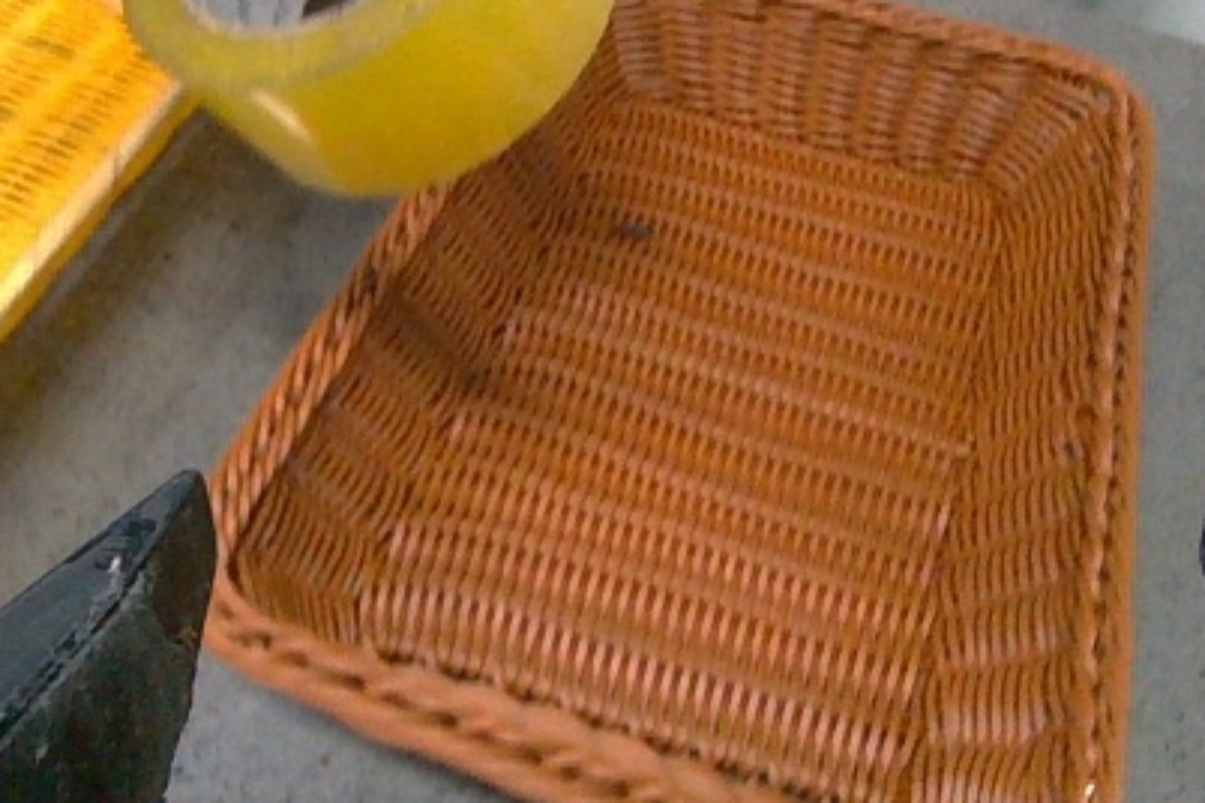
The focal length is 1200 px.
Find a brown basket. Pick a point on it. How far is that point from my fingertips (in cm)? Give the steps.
Where the fingertips would meet: pixel (683, 504), depth ≈ 10.0 cm
Brown basket: pixel (684, 489), depth ≈ 39.3 cm
Ahead = object depth − fingertip depth = 39.3 − 10.0 = 29.3 cm
Right of the fingertips ≈ 2.4 cm
Down from the fingertips ≈ 6.1 cm
Total distance = √(ahead² + right² + down²) = √(29.3² + 2.4² + 6.1²) = 30.0 cm
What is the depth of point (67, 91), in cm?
51.2
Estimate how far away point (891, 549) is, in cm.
38.4
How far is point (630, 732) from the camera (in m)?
0.336
